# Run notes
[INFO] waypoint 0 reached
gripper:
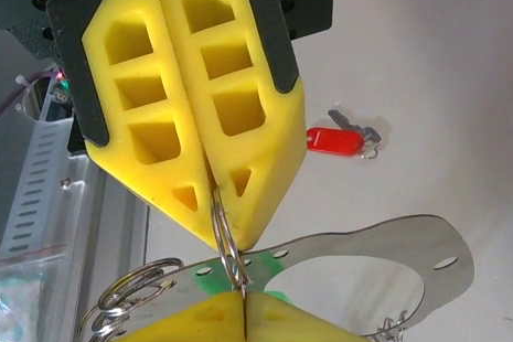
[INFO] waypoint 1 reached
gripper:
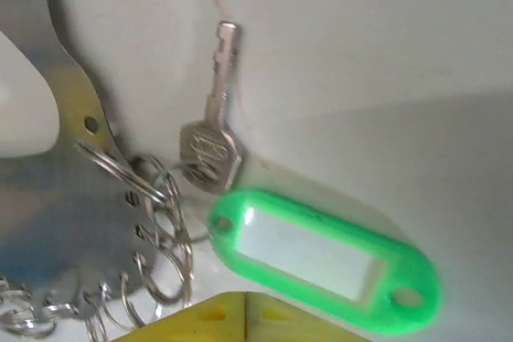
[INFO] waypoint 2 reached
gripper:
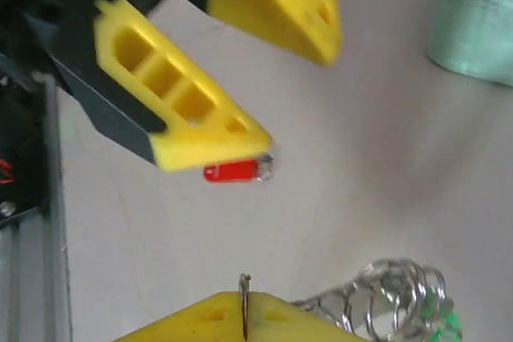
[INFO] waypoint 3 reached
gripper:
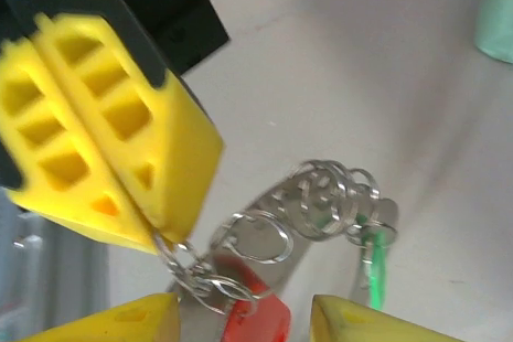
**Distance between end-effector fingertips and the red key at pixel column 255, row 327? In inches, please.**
1.1

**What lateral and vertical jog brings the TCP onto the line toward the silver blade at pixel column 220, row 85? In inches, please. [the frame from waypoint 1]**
0.2 left; 1.9 up

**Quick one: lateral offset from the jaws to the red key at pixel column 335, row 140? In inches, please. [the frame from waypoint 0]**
2.8 right

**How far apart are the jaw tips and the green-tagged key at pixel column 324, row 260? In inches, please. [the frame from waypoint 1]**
0.8

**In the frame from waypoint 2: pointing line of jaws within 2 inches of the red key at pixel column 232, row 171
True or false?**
false

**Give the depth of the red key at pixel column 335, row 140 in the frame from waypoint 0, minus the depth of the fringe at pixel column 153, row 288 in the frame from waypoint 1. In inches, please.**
8.7

